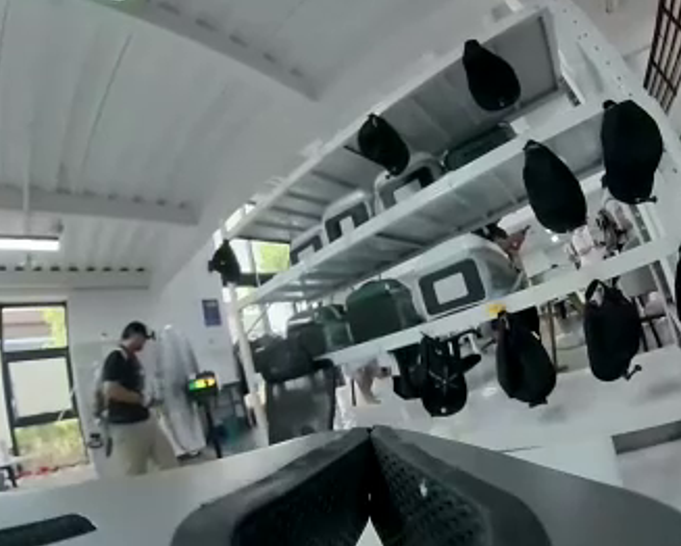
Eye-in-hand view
the spot at pixel (84, 359) depth estimate	3.3 metres.
the spot at pixel (338, 78) depth estimate	2.0 metres.
the spot at pixel (432, 338) depth estimate	1.0 metres.
